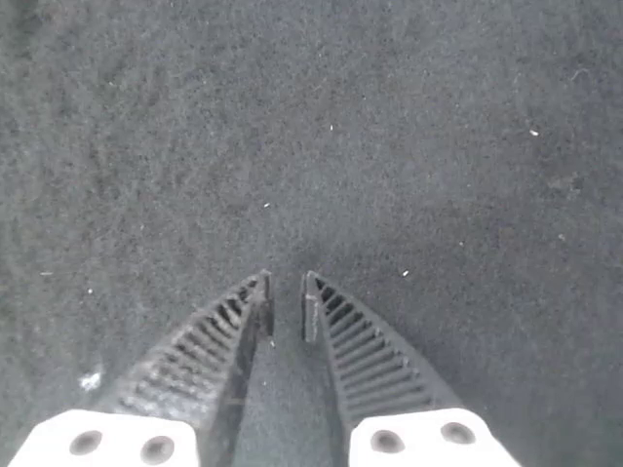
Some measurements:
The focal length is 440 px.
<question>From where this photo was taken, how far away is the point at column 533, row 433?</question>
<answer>I'd say 0.143m.</answer>
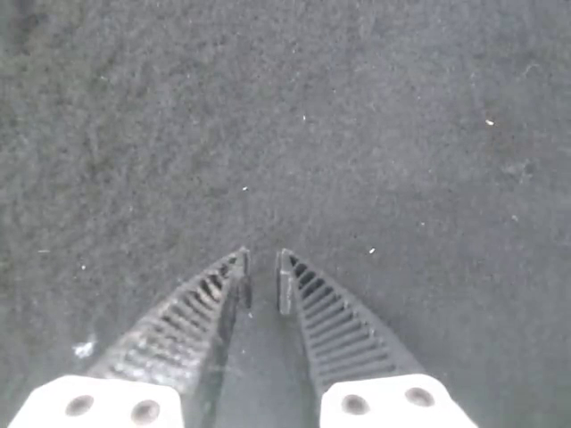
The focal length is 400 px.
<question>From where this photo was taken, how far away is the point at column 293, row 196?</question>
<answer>I'd say 0.143m.</answer>
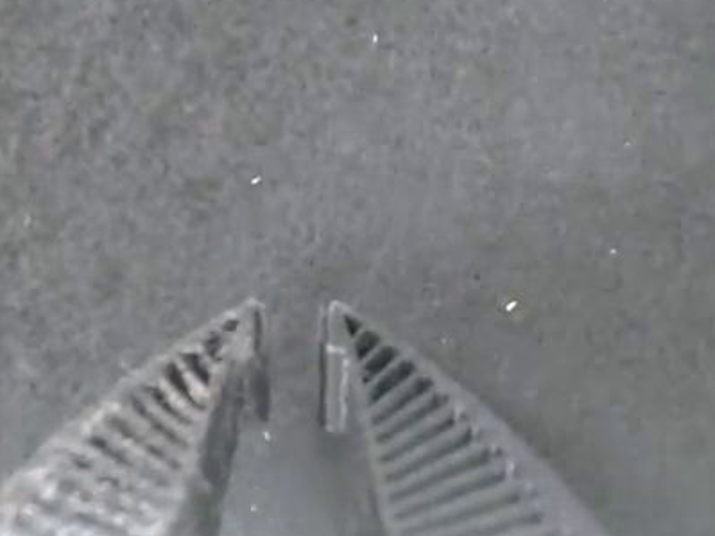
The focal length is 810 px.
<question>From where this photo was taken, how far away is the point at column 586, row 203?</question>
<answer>I'd say 0.149m.</answer>
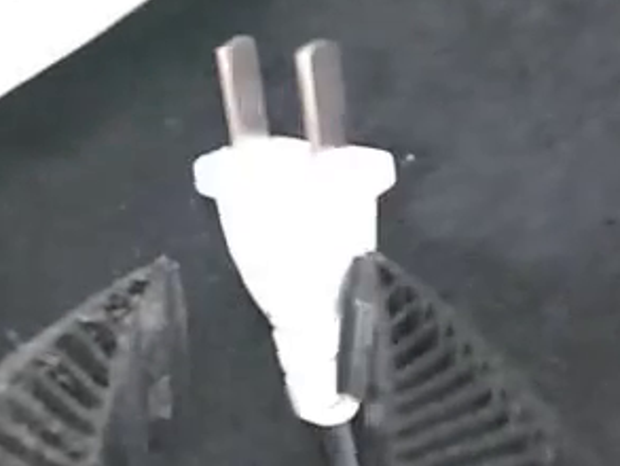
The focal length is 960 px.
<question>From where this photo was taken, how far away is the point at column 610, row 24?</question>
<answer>I'd say 0.124m.</answer>
